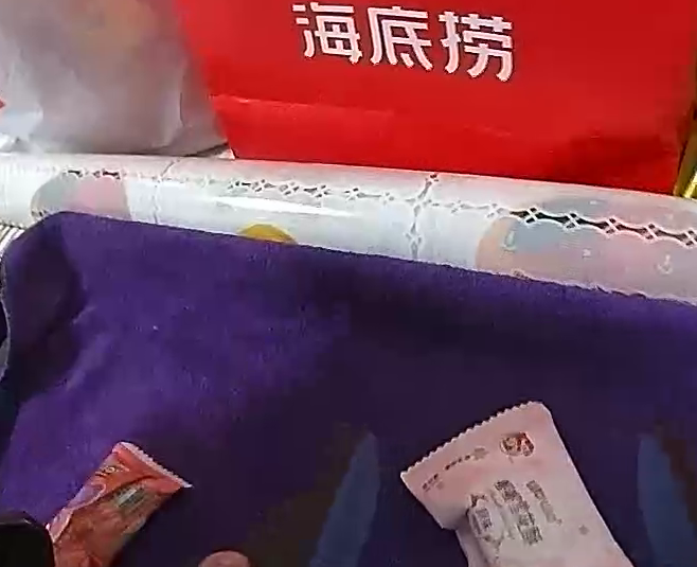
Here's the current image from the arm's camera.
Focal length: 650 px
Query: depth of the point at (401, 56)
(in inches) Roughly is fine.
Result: 10 in.
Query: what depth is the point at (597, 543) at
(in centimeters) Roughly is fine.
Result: 17 cm.
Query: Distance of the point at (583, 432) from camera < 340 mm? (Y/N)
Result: Y.
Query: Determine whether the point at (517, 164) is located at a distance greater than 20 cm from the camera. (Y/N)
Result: Y.
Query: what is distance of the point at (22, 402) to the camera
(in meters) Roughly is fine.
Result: 0.27 m.
